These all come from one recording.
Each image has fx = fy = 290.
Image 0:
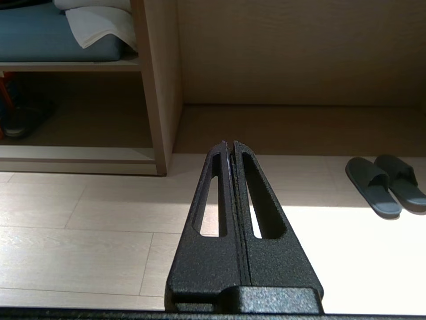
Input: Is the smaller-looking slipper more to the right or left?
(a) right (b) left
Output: a
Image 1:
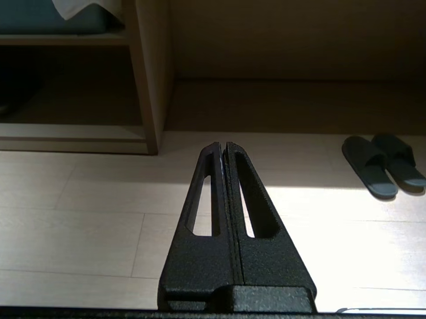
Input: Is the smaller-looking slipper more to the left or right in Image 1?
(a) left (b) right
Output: b
